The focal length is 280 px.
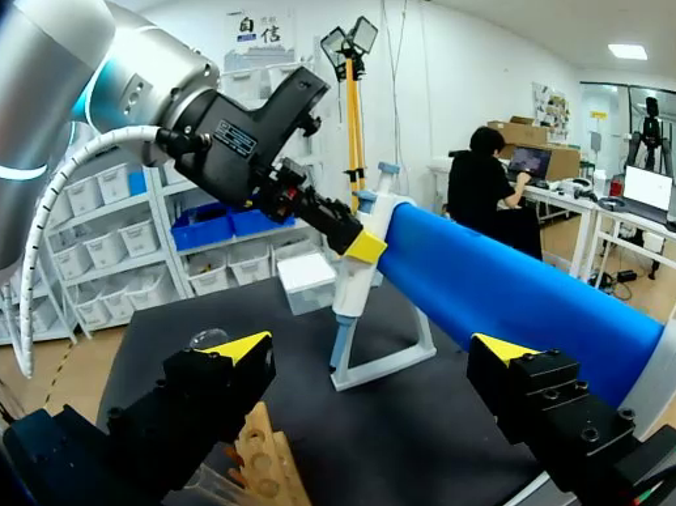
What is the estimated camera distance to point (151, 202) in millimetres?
1475

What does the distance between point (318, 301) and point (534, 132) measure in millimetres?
3549

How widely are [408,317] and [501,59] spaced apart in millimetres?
3681

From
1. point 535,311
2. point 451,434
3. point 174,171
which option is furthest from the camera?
point 174,171

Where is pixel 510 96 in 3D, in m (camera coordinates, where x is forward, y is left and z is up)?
(2.608, -2.162, 2.025)

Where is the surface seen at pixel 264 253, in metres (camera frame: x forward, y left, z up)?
(2.119, 0.576, -0.003)

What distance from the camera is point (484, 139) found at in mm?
1322

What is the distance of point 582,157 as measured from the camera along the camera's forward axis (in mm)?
3344

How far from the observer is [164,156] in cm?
17.0

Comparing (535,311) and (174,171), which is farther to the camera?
(174,171)

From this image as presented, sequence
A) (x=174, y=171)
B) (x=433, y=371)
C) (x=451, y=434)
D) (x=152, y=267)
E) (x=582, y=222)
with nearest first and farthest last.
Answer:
(x=451, y=434) < (x=433, y=371) < (x=582, y=222) < (x=174, y=171) < (x=152, y=267)

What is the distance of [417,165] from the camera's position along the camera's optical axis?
8.370ft

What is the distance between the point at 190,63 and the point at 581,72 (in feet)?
20.681

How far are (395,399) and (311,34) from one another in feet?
8.343

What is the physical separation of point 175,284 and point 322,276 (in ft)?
5.404

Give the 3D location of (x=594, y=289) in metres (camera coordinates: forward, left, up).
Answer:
(0.080, -0.109, -0.018)

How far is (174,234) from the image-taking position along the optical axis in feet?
5.181

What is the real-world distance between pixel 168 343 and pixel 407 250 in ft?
1.762

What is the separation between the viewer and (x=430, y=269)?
18.2 cm

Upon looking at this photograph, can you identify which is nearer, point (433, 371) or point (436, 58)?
point (433, 371)

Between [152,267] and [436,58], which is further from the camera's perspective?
[436,58]

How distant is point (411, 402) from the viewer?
0.325m

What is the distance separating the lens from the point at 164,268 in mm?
1846
